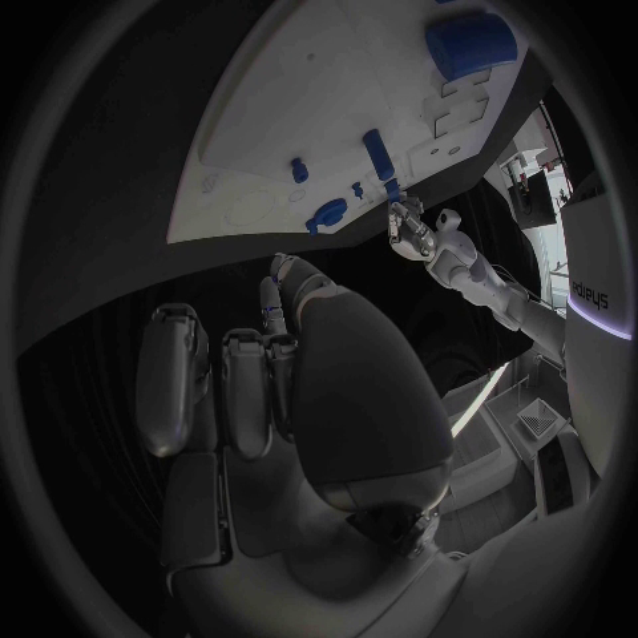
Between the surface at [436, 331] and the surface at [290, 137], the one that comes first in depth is the surface at [290, 137].
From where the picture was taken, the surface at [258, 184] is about 155 mm away.
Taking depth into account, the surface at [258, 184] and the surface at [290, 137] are 65 mm apart.
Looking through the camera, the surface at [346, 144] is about 129 mm away.
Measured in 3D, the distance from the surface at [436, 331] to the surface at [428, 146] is 1060 mm.
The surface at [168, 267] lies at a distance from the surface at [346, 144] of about 260 mm.
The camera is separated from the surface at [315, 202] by 251 mm.
